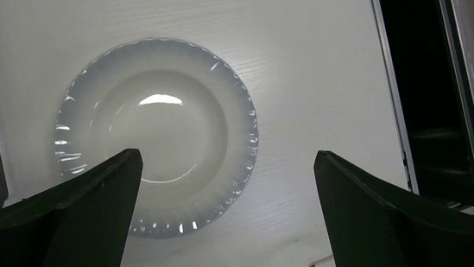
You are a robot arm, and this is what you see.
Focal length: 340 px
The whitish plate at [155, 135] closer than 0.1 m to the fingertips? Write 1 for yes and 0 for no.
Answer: 0
